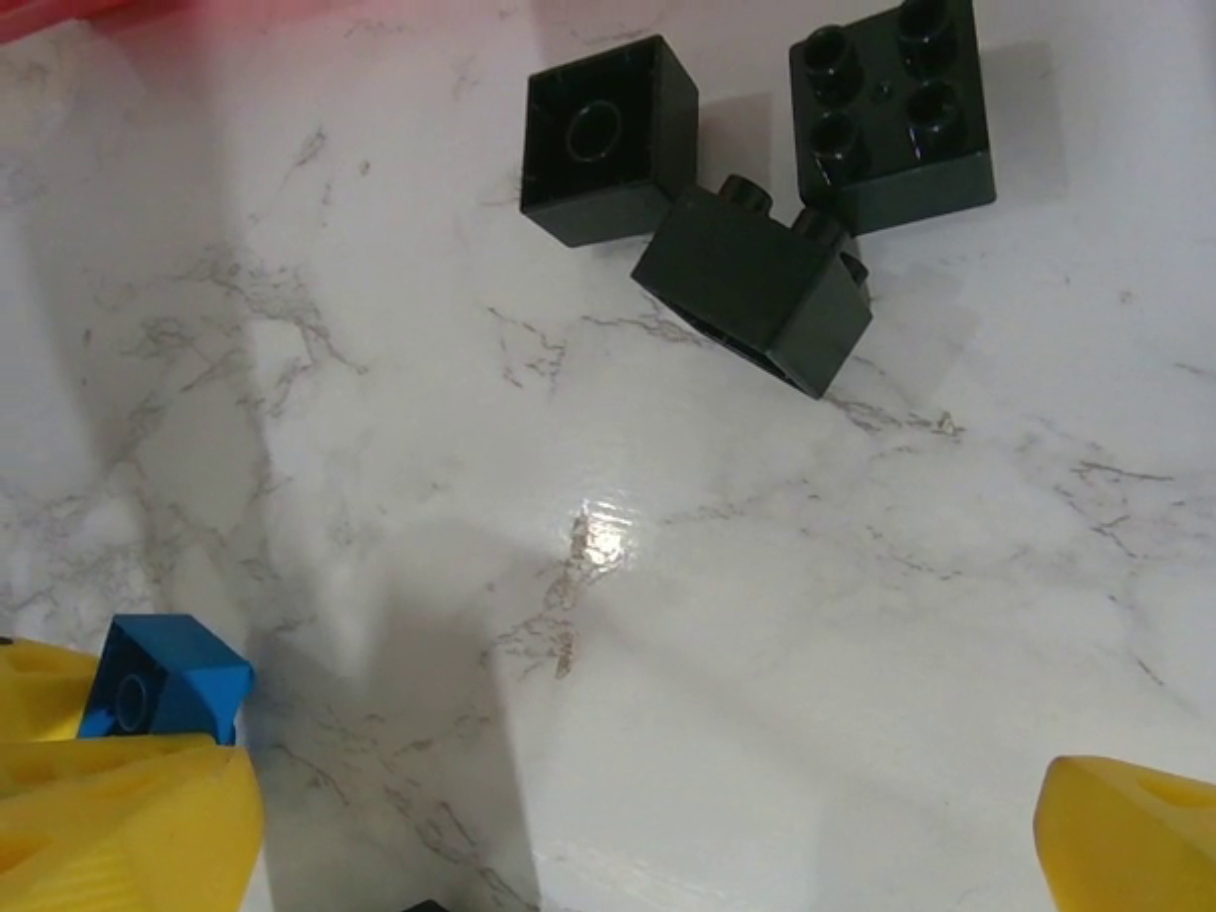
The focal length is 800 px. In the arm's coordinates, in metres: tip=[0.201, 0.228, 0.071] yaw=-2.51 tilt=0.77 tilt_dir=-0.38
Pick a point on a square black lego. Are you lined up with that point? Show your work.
Square black lego: at (611, 141)
Where the gripper would land if lowered straight down: (801, 743)
Error right in the picture ≈ -0.027 m
Error up in the picture ≈ 0.116 m
Picture right, in the arm's axes = (cos(yaw), sin(yaw)) = (cos(-2.51), sin(-2.51)) = (-0.807, -0.590)
Picture up, in the arm's axes = (-sin(yaw), cos(yaw)) = (0.590, -0.807)
Move = error right × picture right + error up × picture up = -0.027 × (-0.807, -0.590) + 0.116 × (0.590, -0.807) = (0.090, -0.078) m
New position = tip + move = (0.201, 0.228) + (0.090, -0.078) = (0.291, 0.150) m
Distance to move = √(0.090² + (-0.078)²) = 0.119 m
Lined up (within 0.02 m)? 0.119 ≥ 0.02, so no
